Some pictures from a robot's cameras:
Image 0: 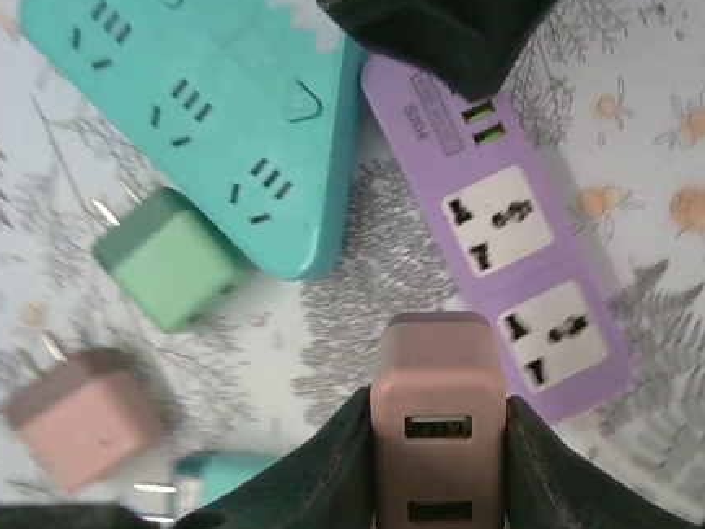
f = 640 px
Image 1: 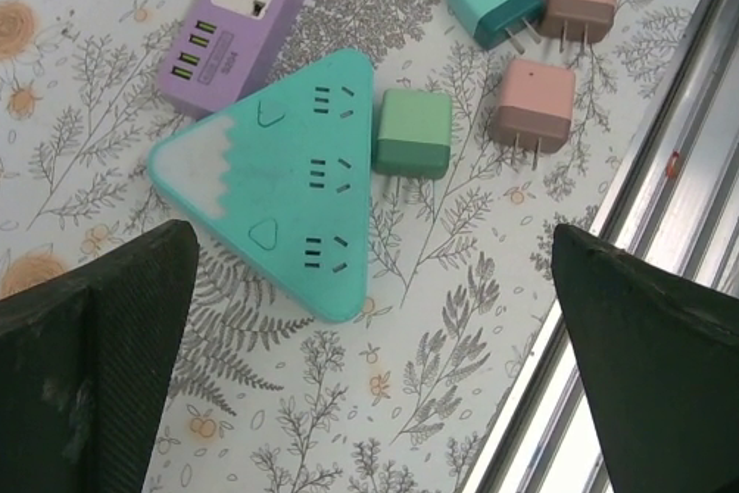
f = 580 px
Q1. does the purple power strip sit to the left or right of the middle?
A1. Left.

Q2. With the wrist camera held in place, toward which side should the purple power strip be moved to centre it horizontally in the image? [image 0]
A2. Left.

